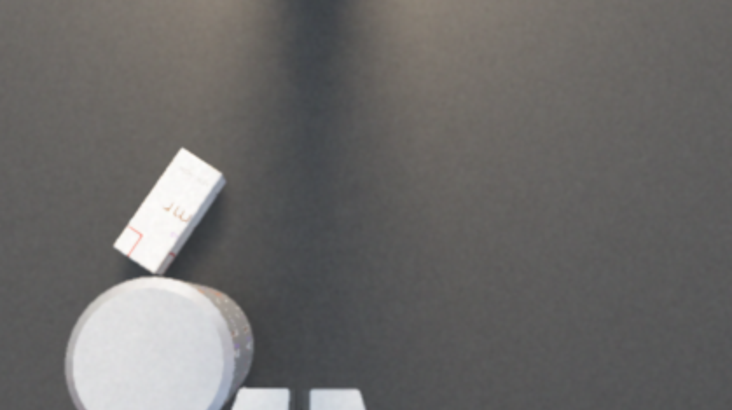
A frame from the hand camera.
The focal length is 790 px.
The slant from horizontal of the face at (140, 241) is 0 degrees.
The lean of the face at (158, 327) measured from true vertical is 90 degrees.
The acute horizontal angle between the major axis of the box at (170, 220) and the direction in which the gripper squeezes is 58 degrees.
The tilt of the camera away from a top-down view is 9 degrees.
